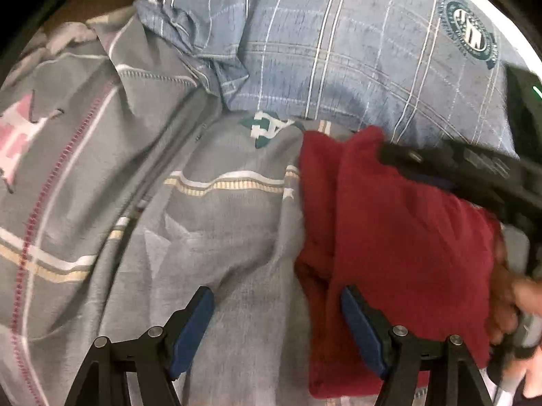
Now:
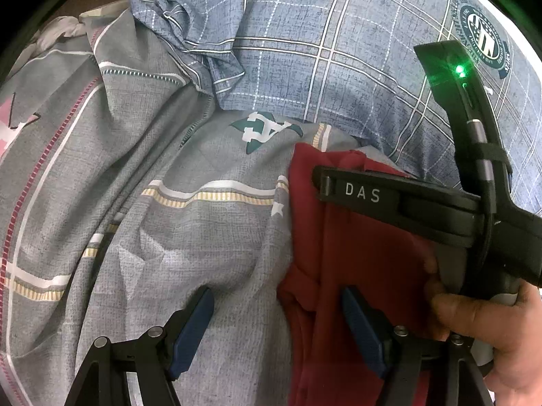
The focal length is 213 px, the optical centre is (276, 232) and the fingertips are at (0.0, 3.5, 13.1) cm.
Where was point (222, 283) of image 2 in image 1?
[243, 258]
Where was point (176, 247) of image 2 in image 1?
[199, 229]
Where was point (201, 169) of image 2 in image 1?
[216, 161]
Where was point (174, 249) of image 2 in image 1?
[197, 231]
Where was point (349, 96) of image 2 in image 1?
[346, 94]
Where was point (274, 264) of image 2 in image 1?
[289, 241]
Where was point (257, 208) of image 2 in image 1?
[271, 195]
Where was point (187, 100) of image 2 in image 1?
[198, 101]
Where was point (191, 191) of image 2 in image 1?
[209, 181]
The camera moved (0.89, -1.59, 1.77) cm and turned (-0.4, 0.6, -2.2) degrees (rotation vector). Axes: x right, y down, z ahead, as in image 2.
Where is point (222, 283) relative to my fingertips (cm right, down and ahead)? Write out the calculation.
Match in image 1: (243, 258)
Lens distortion: too large to triangulate
Estimated depth ≈ 12.3 cm
Right of the camera ≈ -3.3 cm
Down from the camera ≈ 3.1 cm
From the fingertips = (right, down, depth) - fingertips = (-3.3, 3.1, 12.3) - (0.0, 3.5, 13.1) = (-3.3, -0.4, -0.8) cm
Would the fingertips close on that exact spot? maybe
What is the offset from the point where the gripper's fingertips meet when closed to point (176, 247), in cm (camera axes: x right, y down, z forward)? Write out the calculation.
Match in image 1: (199, 229)
Lens distortion: small
Corrected for the turn = (199, 229) rotated by (0.4, -0.6, 2.2) degrees = (197, 224)
Shift in y = 224 - 247 = -23 px
Pixels from centre = 224 - 232 = -8 px
Depth = (focal length * move down - pixels from centre * move ahead) / shift = (213 * (-1.59) - (-8) * 1.77) / (-23) = (-338.67 - (-14.16)) / (-23) = -324.51 / (-23) = 14.1 cm
Right of the camera ≈ -7.2 cm
Down from the camera ≈ 1.1 cm
From the fingertips = (right, down, depth) - fingertips = (-7.2, 1.1, 14.1) - (0.0, 3.5, 13.1) = (-7.2, -2.4, 1.0) cm
Would the fingertips close on that exact spot? no
